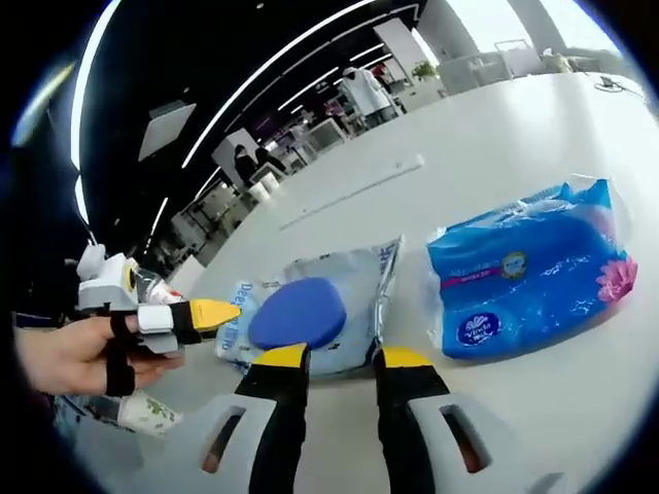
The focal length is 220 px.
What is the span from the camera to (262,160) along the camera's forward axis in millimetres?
2721

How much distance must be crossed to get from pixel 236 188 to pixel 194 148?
1.440 metres

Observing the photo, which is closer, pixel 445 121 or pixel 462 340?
pixel 462 340

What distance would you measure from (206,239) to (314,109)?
3619 mm

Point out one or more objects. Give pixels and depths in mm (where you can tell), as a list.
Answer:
- blue tissue pack (530, 283)
- flower-printed bottle (139, 412)
- pouch (355, 283): 171 mm

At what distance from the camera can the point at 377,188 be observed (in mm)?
305

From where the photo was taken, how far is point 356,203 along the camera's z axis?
0.307m

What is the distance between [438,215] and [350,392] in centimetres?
16.2

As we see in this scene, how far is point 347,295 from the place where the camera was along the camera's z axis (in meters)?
0.166

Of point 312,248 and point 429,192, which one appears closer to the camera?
point 429,192

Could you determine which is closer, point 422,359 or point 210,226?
point 422,359

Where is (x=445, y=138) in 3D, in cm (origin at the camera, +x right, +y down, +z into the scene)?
(18.3, -19.6, 30.9)

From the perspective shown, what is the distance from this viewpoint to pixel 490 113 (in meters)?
0.289

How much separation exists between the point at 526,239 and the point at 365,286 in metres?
0.118

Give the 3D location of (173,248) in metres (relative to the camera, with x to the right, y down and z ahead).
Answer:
(-3.846, -0.061, 3.948)

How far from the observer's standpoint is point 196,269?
1.714 m

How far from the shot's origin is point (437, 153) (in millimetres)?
280

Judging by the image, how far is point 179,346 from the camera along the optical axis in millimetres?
138
